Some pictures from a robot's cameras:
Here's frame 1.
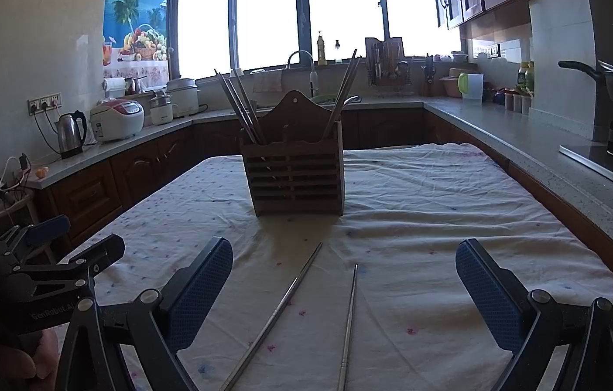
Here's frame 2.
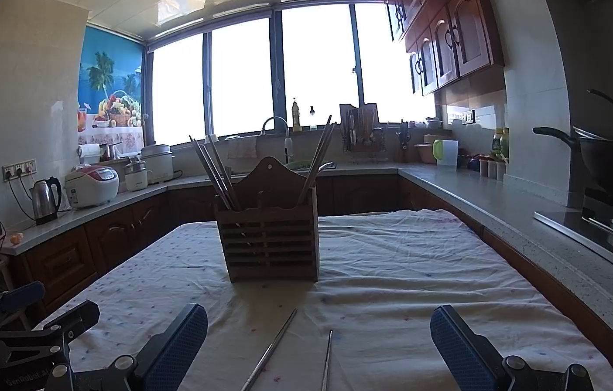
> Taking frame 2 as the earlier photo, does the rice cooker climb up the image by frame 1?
yes
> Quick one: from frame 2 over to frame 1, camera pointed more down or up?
down
